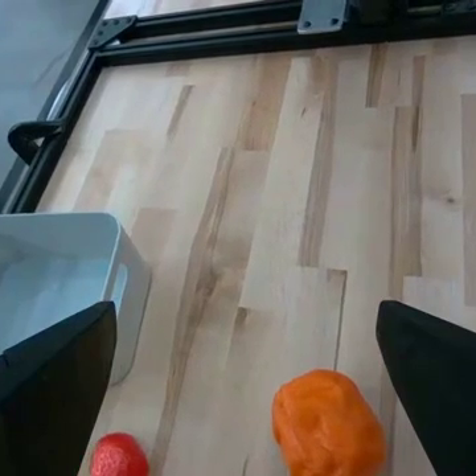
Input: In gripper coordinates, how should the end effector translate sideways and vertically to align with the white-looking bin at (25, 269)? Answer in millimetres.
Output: The in-plane displacement from the gripper axis to the white-looking bin at (25, 269) amounts to 212 millimetres left and 130 millimetres down.
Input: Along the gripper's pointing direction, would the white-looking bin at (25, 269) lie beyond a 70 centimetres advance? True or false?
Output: False.
